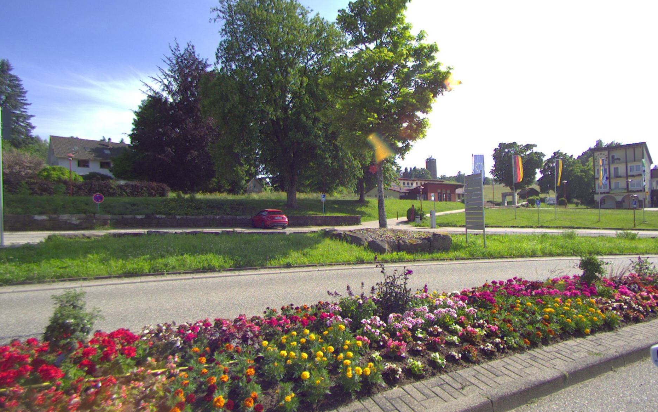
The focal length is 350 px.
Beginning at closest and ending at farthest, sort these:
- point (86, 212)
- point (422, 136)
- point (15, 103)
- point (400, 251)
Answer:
1. point (400, 251)
2. point (422, 136)
3. point (86, 212)
4. point (15, 103)

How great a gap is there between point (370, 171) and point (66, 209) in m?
29.2

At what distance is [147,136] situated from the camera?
2013 inches

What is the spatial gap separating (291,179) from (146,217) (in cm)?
1329

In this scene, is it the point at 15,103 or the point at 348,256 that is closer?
the point at 348,256

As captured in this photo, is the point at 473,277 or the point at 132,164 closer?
the point at 473,277

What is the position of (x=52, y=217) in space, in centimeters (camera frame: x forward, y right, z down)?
(2094, -1656, 65)

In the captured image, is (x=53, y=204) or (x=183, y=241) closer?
(x=183, y=241)

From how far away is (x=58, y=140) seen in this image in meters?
71.2

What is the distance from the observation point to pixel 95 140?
76573 millimetres

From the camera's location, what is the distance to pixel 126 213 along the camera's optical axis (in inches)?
1006

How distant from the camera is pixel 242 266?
28.3 feet

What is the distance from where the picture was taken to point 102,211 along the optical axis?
952 inches

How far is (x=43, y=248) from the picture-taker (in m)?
8.37

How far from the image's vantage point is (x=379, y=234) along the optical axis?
12.2 metres

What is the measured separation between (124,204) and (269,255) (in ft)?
74.0

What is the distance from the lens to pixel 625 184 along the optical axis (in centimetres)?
7067

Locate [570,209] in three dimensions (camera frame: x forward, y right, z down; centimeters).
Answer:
(5192, 3614, 46)

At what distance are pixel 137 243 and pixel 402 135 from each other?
9687 millimetres

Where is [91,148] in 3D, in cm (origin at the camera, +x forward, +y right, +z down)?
(7400, -5027, -1158)

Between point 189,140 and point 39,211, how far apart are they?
3518 cm

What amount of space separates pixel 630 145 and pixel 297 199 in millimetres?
71180

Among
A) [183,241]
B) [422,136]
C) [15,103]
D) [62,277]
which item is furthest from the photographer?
[15,103]
